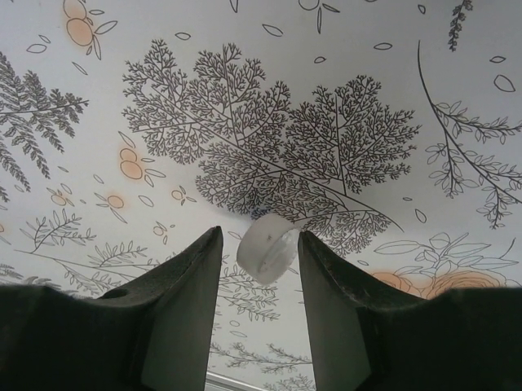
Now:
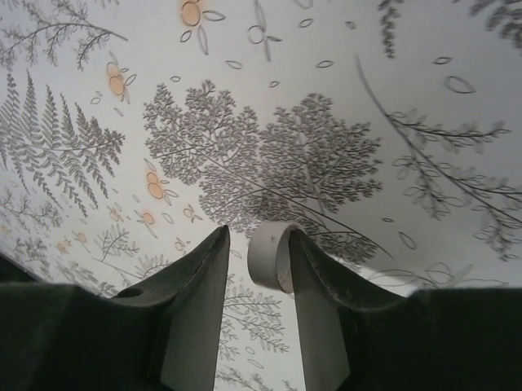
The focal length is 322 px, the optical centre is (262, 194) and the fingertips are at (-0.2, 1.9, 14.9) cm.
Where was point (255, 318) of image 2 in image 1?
[247, 293]
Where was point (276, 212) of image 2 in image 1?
[293, 193]
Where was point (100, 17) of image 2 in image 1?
out of view
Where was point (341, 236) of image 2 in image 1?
[358, 214]
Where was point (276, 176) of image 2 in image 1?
[301, 157]
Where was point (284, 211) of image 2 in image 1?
[302, 192]
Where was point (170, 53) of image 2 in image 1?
[182, 2]
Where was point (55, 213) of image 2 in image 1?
out of view
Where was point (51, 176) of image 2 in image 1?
out of view
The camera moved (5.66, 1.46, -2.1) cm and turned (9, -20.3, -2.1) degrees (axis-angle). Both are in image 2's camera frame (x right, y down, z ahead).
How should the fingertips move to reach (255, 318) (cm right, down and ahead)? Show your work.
In image 1: (247, 293)
Lens distortion: small
With the camera's turn undone = (247, 293) rotated by (-9, 20.3, 2.1) degrees = (362, 360)
Disparity in x = 362 - 255 = 107 px
Pixels from centre = 362 - 262 = 100 px
Depth = (focal length * move right - pixels from centre * move ahead) / disparity = (322 * 5.66 - 100 * (-2.1)) / 107 = (1822.52 - (-210)) / 107 = 2032.52 / 107 = 19.0 cm
Right of the camera = (x - centre x) * depth / focal length = (255 - 262) * 19.0 / 322 = -0.4 cm
Down from the camera = (y - centre y) * depth / focal length = (318 - 194) * 19.0 / 322 = 7.3 cm
From the fingertips = (right, down, depth) - fingertips = (-0.4, 7.3, 19.0) - (-0.2, 1.9, 14.9) = (-0.2, 5.4, 4.1) cm
Is that point where the fingertips would close? no
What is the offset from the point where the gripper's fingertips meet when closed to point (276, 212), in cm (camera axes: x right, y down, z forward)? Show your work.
In image 1: (293, 193)
Lens distortion: small
With the camera's turn undone = (293, 193) rotated by (-9, 20.3, 2.1) degrees = (418, 251)
Disparity in x = 418 - 276 = 142 px
Pixels from centre = 418 - 262 = 156 px
Depth = (focal length * move right - pixels from centre * move ahead) / disparity = (322 * 5.66 - 156 * (-2.1)) / 142 = (1822.52 - (-327.6)) / 142 = 2150.12 / 142 = 15.1 cm
Right of the camera = (x - centre x) * depth / focal length = (276 - 262) * 15.1 / 322 = 0.7 cm
Down from the camera = (y - centre y) * depth / focal length = (212 - 194) * 15.1 / 322 = 0.8 cm
From the fingertips = (right, down, depth) - fingertips = (0.7, 0.8, 15.1) - (-0.2, 1.9, 14.9) = (0.9, -1.1, 0.2) cm
Is that point where the fingertips would close? maybe
